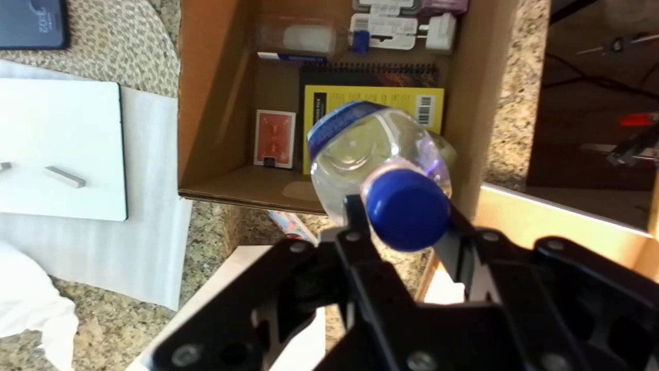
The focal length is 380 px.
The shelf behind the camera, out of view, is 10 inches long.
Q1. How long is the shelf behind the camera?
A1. The shelf behind the camera is 10 inches long.

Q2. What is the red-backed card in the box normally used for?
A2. Playing card games.

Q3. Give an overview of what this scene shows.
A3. A black gripper is holding a clear container with a blue end over an open cardboard box on a speckled stone counter. Inside the box are several items, including a spiral-bound book, a red playing card and some small white objects. A white board lies on the left, and an open drawer with cables is on the right.

Q4. More than 200 mm between the camera and the box at (211, 93)? Answer in JSON.
A4. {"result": true}

Q5. If you stretched a string from the spiral notebook at (370, 77) straight to the blue cap at (408, 206), how long would it be? Measure in millimetres. No need to be exact. Answer in JSON.
A5. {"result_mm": 480}

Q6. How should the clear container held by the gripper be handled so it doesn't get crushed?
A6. Grip it gently but firmly.

